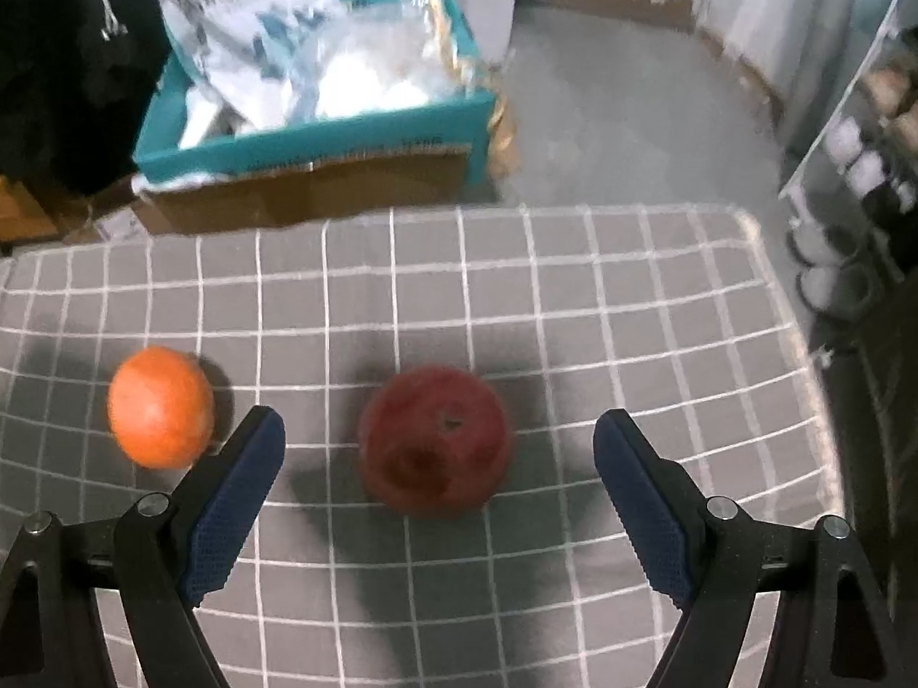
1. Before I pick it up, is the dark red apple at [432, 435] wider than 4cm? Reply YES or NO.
YES
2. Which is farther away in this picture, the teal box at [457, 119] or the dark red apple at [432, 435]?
the teal box
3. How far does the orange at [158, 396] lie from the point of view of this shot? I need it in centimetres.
18cm
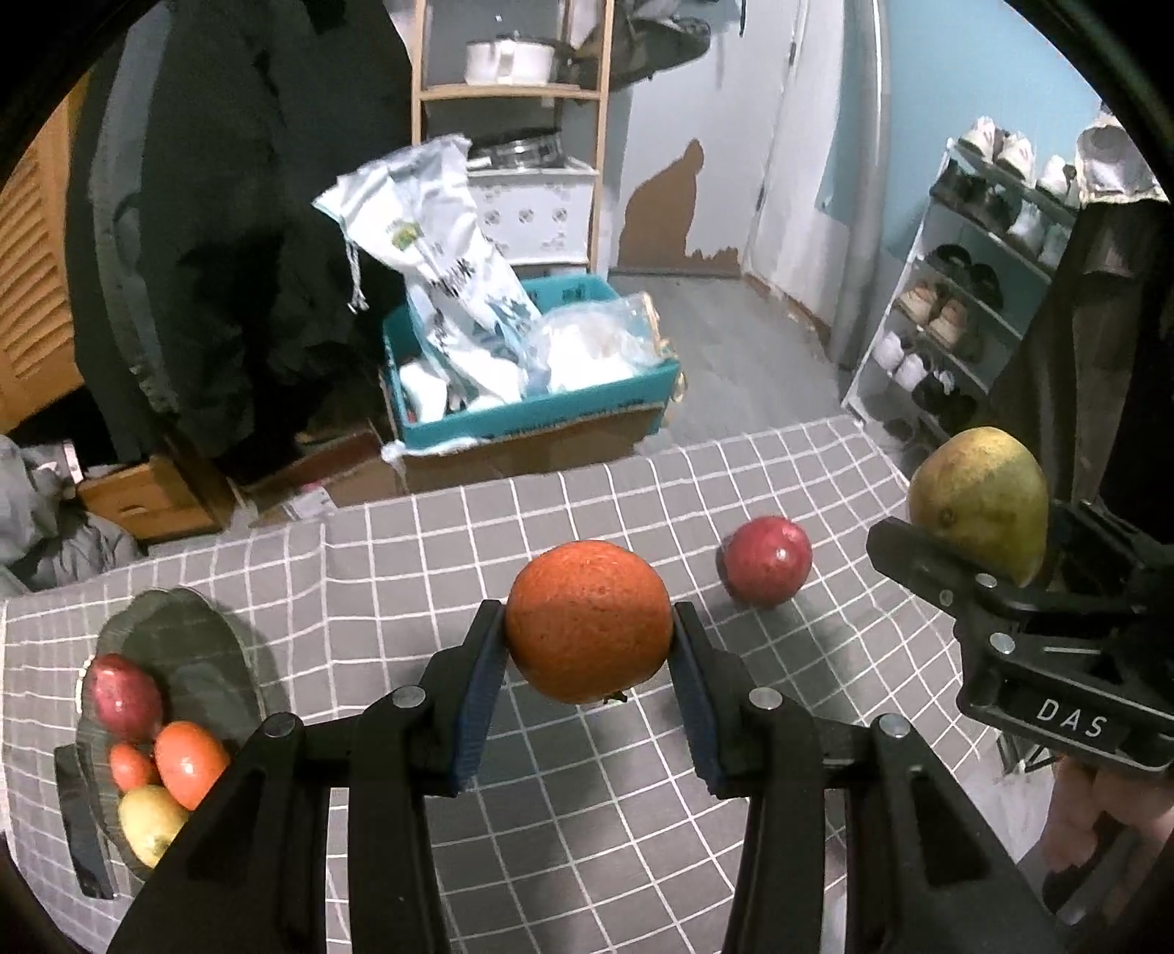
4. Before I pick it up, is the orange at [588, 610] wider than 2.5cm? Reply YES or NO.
YES
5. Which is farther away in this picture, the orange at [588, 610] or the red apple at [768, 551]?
the red apple
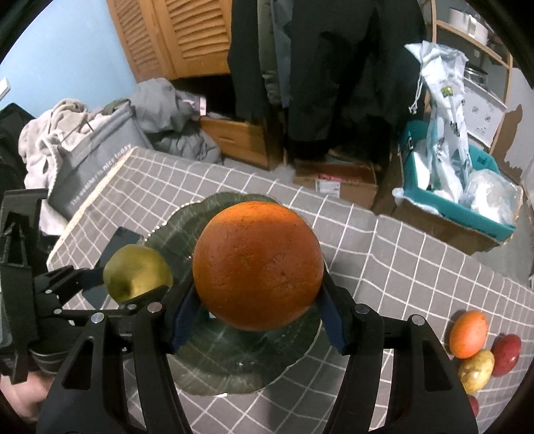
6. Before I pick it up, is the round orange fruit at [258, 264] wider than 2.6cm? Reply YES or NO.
YES
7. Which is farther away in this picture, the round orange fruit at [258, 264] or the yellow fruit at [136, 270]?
the yellow fruit
